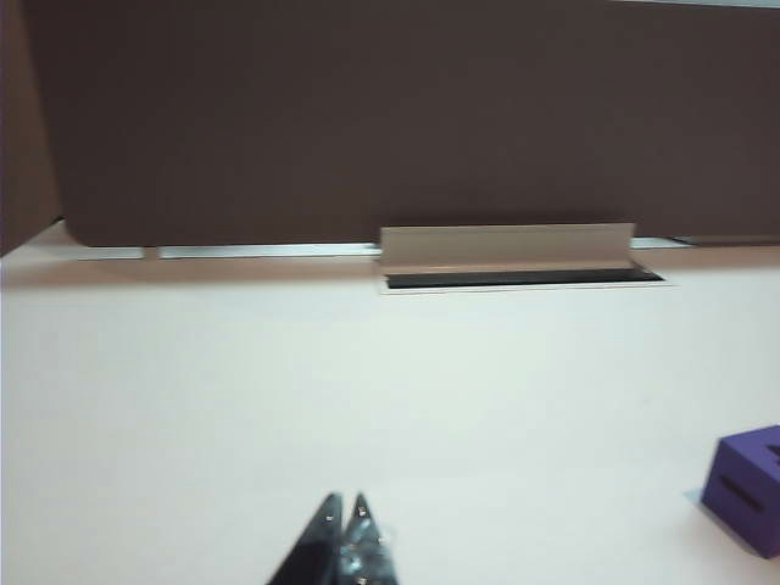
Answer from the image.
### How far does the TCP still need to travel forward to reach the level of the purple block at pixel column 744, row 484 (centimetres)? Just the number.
16.9

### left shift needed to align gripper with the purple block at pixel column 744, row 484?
No

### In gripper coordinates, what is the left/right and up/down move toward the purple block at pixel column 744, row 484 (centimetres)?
21.0 to the right, then 17.8 down

